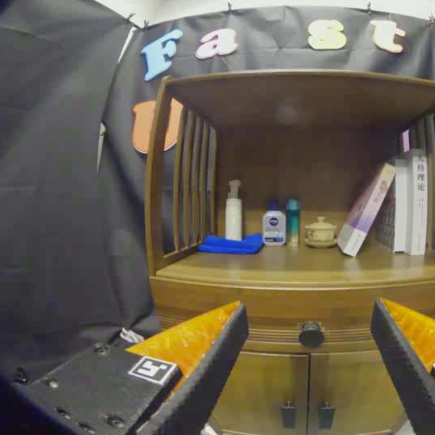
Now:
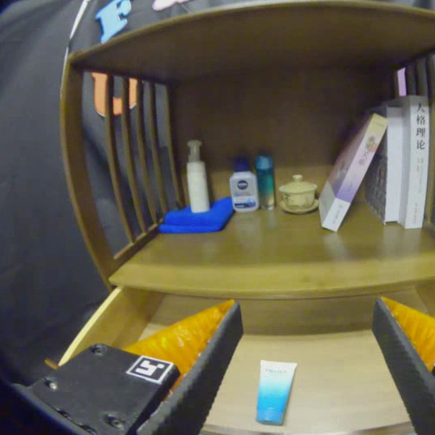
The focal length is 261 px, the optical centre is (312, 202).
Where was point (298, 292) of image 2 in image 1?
[331, 287]
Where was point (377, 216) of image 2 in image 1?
[387, 249]
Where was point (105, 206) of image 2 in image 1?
[126, 236]
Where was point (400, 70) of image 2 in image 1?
[405, 132]
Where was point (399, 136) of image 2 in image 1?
[404, 181]
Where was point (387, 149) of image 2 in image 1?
[395, 192]
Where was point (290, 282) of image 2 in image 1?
[323, 282]
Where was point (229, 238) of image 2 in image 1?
[263, 259]
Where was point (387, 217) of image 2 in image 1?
[396, 248]
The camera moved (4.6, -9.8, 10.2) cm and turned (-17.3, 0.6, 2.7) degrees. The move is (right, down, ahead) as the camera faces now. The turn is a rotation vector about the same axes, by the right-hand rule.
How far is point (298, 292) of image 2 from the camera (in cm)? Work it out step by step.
Match in image 1: (331, 287)
Lens distortion: too large to triangulate
Estimated depth ~ 30.3 cm
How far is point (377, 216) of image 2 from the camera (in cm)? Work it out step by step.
Match in image 1: (387, 249)
Lens distortion: too large to triangulate
Estimated depth ~ 53.0 cm
